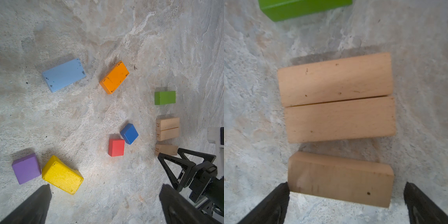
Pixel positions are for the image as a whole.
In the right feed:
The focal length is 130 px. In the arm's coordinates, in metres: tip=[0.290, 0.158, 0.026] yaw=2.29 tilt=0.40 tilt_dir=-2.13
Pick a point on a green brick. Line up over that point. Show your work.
Green brick: at (304, 3)
Where the gripper would land: (344, 191)
Offset right in the image ≈ -0.025 m
Offset up in the image ≈ 0.119 m
Image right, in the arm's axes = (cos(yaw), sin(yaw)) = (cos(2.29), sin(2.29)) = (-0.659, 0.752)
Image up, in the arm's axes = (-sin(yaw), cos(yaw)) = (-0.752, -0.659)
Move = offset right · image right + offset up · image up = -0.025 · (-0.659, 0.752) + 0.119 · (-0.752, -0.659) = (-0.073, -0.097) m
Goal = tip + move = (0.290, 0.158) + (-0.073, -0.097) = (0.217, 0.061) m
Length of the move = √((-0.073)² + (-0.097)²) = 0.121 m
Lined up to begin with (within 0.02 m)? 0.121 ≥ 0.02, so no
